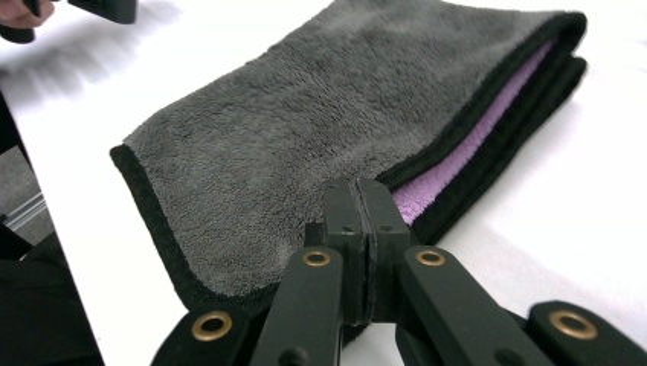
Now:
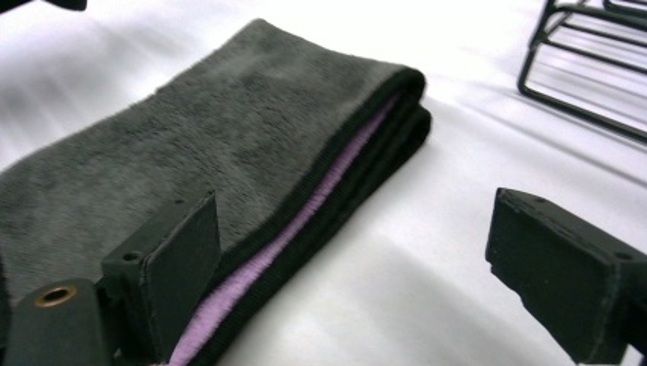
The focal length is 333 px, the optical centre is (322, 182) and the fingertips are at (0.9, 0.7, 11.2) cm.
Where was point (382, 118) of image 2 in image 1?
[535, 67]
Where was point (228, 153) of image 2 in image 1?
[364, 101]
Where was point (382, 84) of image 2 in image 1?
[538, 28]
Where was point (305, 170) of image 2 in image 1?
[463, 105]
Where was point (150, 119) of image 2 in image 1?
[273, 75]
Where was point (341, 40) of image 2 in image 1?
out of view
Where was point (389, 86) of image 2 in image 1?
[547, 30]
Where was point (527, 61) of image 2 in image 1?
out of view
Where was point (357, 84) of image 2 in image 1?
[505, 30]
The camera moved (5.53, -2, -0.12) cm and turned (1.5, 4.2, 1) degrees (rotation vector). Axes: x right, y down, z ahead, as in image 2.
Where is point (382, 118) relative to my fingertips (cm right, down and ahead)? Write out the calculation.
Match in image 1: (535, 67)
Lens distortion: small
Corrected for the turn = (535, 67) rotated by (-1.5, -4.2, -1) degrees = (499, 78)
Parallax in x = 499 - 382 = 117 px
Pixels from centre = 499 - 322 = 177 px
Depth = (focal length * move right - pixels from centre * move ahead) / parallax = (333 * 5.53 - 177 * (-0.12)) / 117 = (1841.49 - (-21.24)) / 117 = 1862.73 / 117 = 15.9 cm
Right of the camera = (x - centre x) * depth / focal length = (382 - 322) * 15.9 / 333 = 2.9 cm
Down from the camera = (y - centre y) * depth / focal length = (118 - 182) * 15.9 / 333 = -3.1 cm
From the fingertips = (right, down, depth) - fingertips = (2.9, -3.1, 15.9) - (0.9, 0.7, 11.2) = (2.0, -3.8, 4.7) cm
Would the fingertips close on that exact spot? no
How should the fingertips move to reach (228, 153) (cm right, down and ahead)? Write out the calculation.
Match in image 1: (364, 101)
Lens distortion: small
Corrected for the turn = (364, 101) rotated by (-1.5, -4.2, -1) degrees = (338, 110)
Parallax in x = 338 - 228 = 110 px
Pixels from centre = 338 - 322 = 16 px
Depth = (focal length * move right - pixels from centre * move ahead) / parallax = (333 * 5.53 - 16 * (-0.12)) / 110 = (1841.49 - (-1.92)) / 110 = 1843.41 / 110 = 16.8 cm
Right of the camera = (x - centre x) * depth / focal length = (228 - 322) * 16.8 / 333 = -4.7 cm
Down from the camera = (y - centre y) * depth / focal length = (153 - 182) * 16.8 / 333 = -1.5 cm
From the fingertips = (right, down, depth) - fingertips = (-4.7, -1.5, 16.8) - (0.9, 0.7, 11.2) = (-5.6, -2.2, 5.6) cm
Would the fingertips close on that exact spot? no
